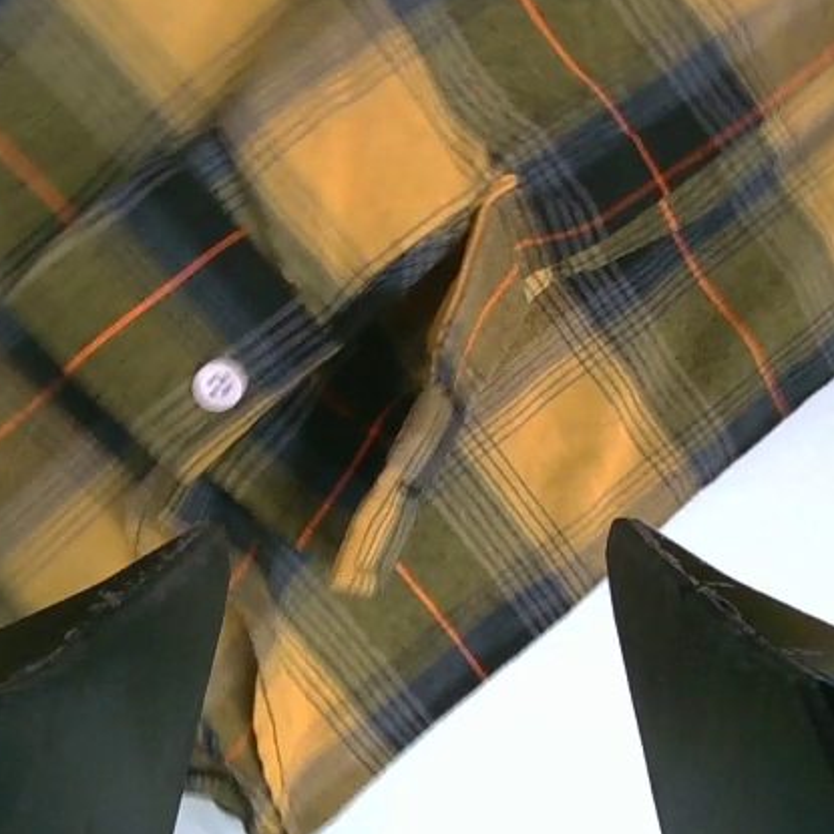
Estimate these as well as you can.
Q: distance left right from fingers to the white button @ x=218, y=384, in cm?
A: left 5.3
